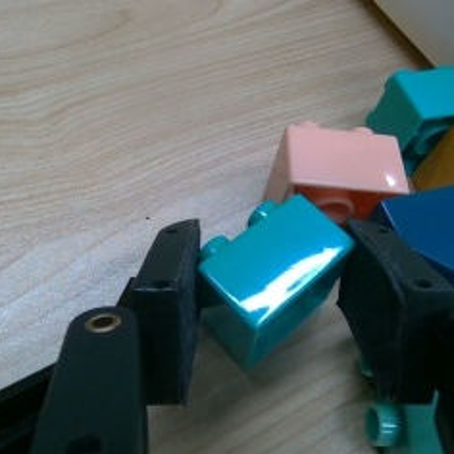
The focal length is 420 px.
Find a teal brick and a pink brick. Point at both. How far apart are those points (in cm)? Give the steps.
Teal brick: pixel (272, 277), depth ~ 7.9 cm
Pink brick: pixel (337, 164), depth ~ 10.8 cm
Difference in the image plane ~ 3.3 cm
Depth difference = 10.8 - 7.9 = 2.9 cm
Distance = sqrt(difference in the image plane**2 + depth difference**2) = sqrt(3.3**2 + 2.9**2) = 4.4 cm
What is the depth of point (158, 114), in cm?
15.0
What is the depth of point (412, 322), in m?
0.070
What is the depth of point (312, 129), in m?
0.112
